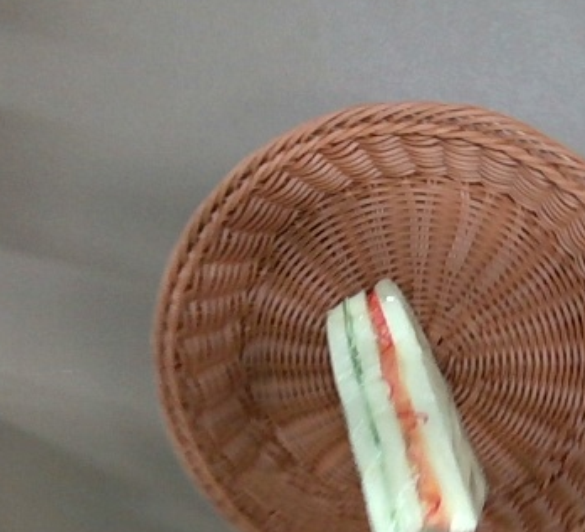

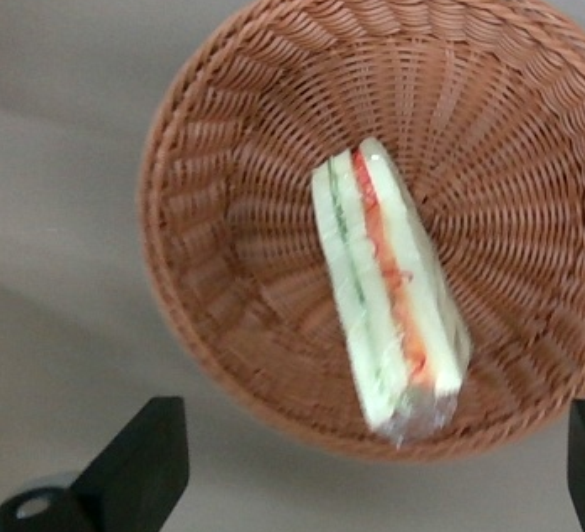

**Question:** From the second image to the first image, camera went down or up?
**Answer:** up

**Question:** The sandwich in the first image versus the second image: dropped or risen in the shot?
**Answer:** dropped

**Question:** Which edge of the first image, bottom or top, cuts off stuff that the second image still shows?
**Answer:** bottom

